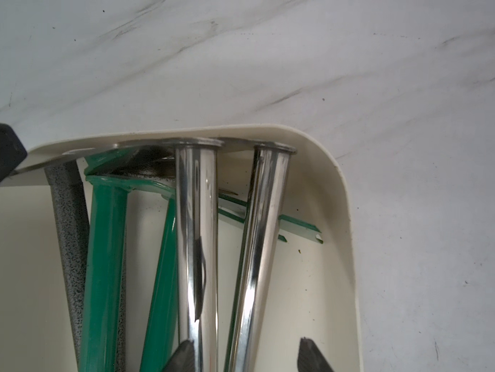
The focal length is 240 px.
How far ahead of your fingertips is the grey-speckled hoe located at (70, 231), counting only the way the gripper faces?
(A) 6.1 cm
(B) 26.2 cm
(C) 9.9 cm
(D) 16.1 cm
C

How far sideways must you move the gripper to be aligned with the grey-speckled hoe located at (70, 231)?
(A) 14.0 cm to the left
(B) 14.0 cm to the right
A

